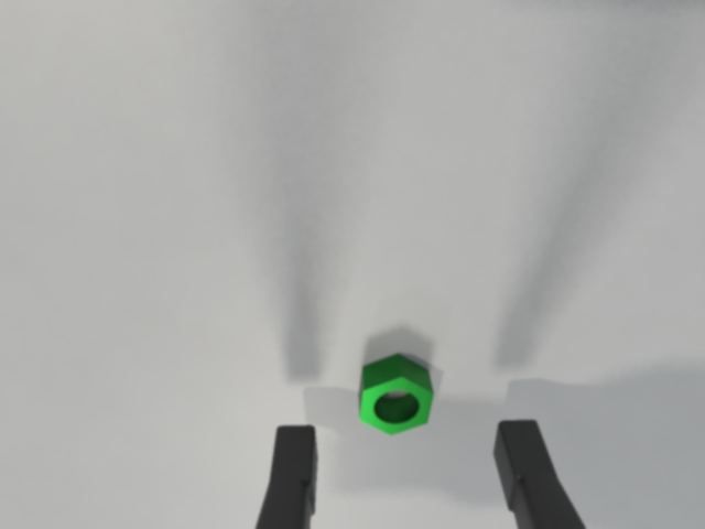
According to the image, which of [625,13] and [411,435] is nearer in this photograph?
[625,13]

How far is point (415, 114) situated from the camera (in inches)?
3.95

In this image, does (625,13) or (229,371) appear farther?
(229,371)

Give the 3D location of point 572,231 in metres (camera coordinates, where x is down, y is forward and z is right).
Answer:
(-0.007, 0.114, 0.045)

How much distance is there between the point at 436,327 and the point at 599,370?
4.3 centimetres

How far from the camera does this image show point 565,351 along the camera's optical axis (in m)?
0.13

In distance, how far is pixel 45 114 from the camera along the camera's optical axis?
0.322 ft

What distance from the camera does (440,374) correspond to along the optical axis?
0.435 feet

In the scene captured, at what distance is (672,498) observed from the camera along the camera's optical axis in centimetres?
16.0

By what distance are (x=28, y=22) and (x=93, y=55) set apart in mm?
11

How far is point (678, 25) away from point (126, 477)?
6.35 inches

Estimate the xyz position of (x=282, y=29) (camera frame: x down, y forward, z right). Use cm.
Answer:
(-3.9, 9.2, -1.2)

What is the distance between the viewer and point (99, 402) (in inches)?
5.27

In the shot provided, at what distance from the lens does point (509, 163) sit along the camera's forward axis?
0.347ft

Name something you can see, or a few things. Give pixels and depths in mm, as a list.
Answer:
- nut (399, 407): 133 mm

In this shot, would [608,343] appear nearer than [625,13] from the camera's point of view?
No

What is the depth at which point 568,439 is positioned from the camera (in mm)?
145

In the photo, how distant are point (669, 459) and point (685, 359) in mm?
36
